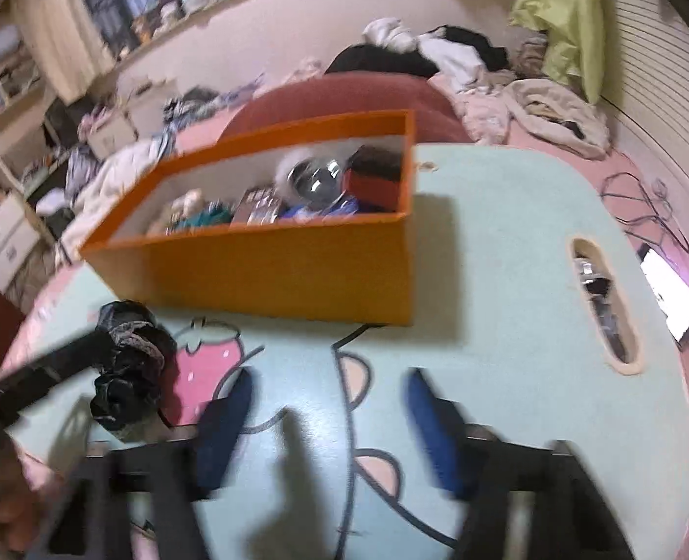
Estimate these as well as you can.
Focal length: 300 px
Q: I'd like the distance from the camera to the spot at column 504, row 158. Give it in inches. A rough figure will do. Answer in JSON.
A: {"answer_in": 9}
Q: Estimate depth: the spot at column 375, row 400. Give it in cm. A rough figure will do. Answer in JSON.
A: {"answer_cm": 13}
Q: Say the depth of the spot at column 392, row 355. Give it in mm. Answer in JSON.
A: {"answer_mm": 139}
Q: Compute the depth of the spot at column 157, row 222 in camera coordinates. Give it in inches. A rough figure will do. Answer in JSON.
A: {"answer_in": 9}
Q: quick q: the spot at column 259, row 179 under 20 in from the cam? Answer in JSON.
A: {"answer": true}
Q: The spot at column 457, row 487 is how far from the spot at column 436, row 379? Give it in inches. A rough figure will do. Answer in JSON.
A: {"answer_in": 3}
